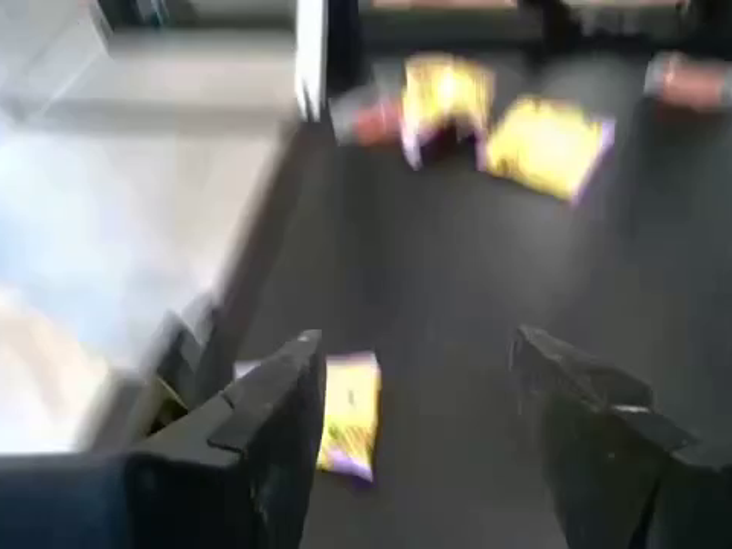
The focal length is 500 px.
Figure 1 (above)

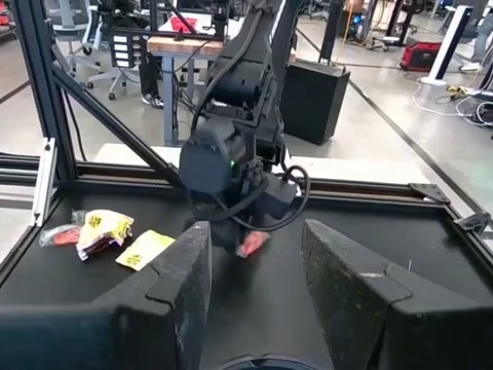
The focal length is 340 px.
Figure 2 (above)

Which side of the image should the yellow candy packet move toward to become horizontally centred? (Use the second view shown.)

Right.

